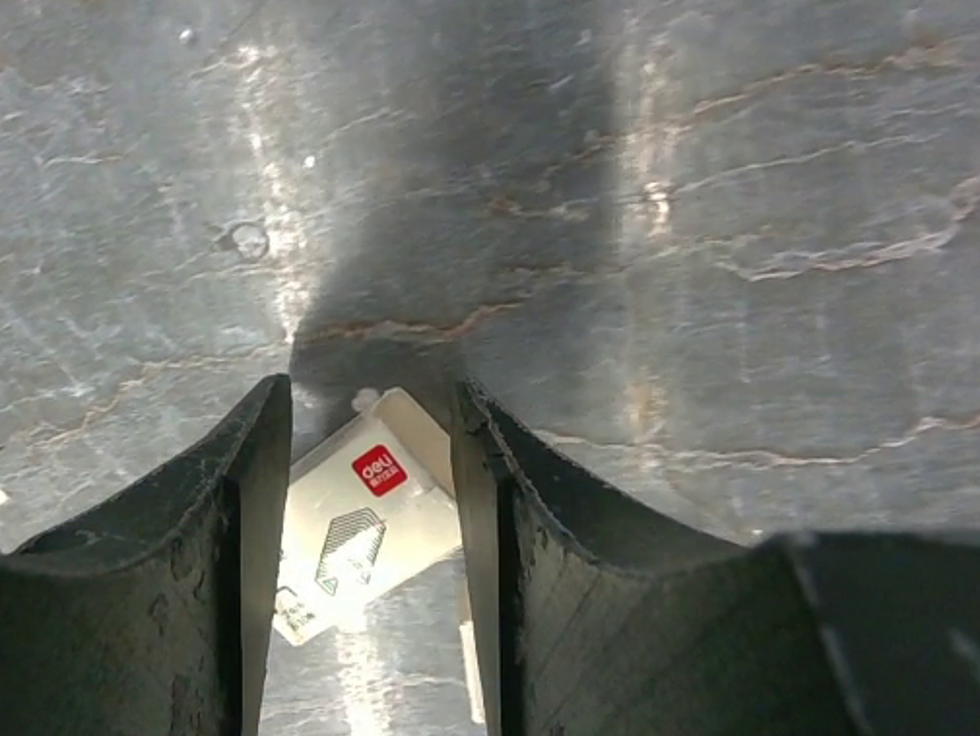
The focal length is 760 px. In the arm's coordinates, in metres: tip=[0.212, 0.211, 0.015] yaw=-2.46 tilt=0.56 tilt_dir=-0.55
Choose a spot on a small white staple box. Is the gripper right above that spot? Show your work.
Small white staple box: pixel (371, 517)
Going straight down, the gripper lands at: (374, 382)
Offset right in the image ~ 0.001 m
Offset up in the image ~ -0.028 m
Image right, in the arm's axes = (cos(yaw), sin(yaw)) = (cos(-2.46), sin(-2.46)) = (-0.777, -0.630)
Image up, in the arm's axes = (-sin(yaw), cos(yaw)) = (0.630, -0.777)
Move = offset right * image right + offset up * image up = 0.001 * (-0.777, -0.630) + (-0.028) * (0.630, -0.777) = (-0.018, 0.021) m
Goal = tip + move = (0.212, 0.211) + (-0.018, 0.021) = (0.194, 0.232) m
Distance to move = sqrt((-0.018)**2 + 0.021**2) = 0.028 m
Lined up (within 0.02 m)? 0.028 >= 0.02, so no
